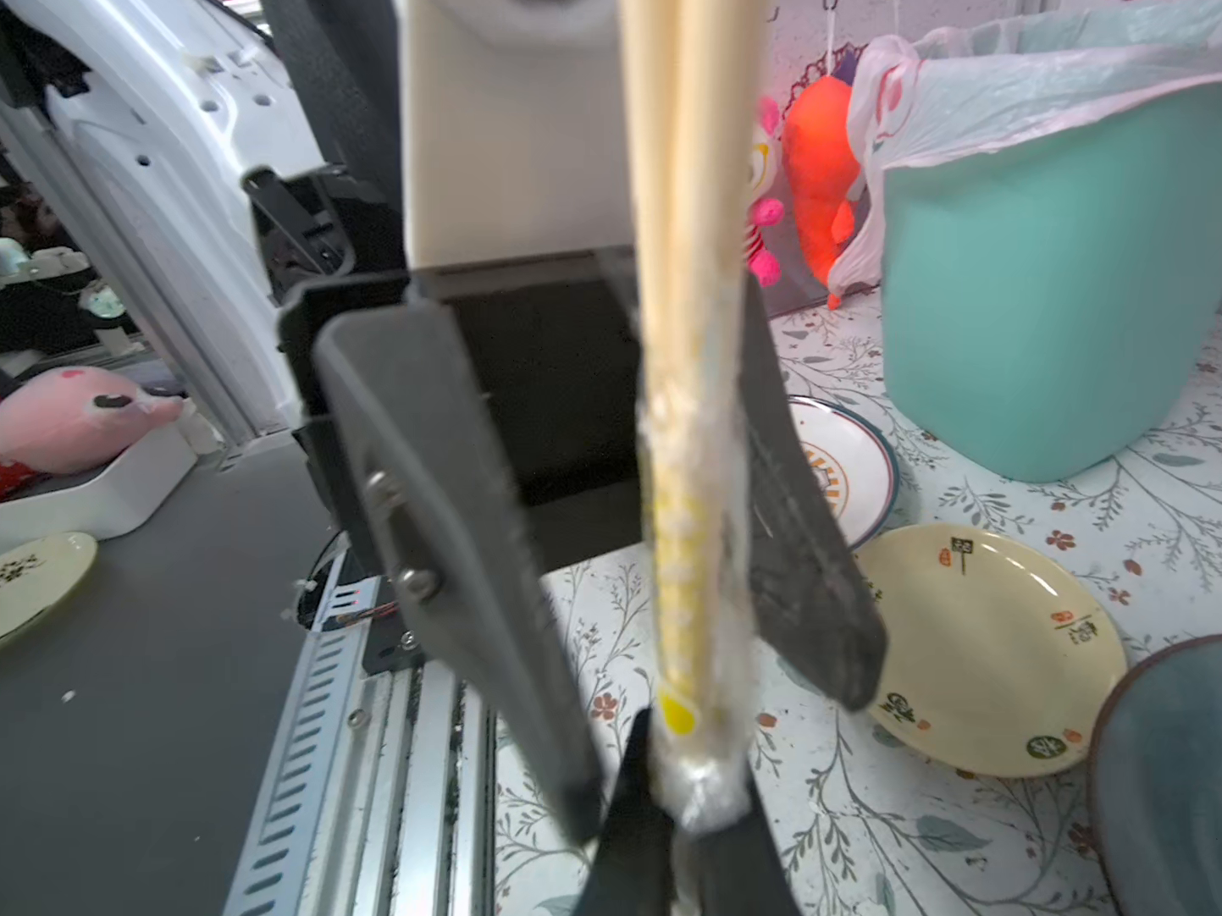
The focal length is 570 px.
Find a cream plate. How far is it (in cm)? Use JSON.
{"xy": [986, 646], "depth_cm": 33.0}
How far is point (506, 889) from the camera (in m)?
0.278
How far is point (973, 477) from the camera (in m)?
0.438
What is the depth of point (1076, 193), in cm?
29.8
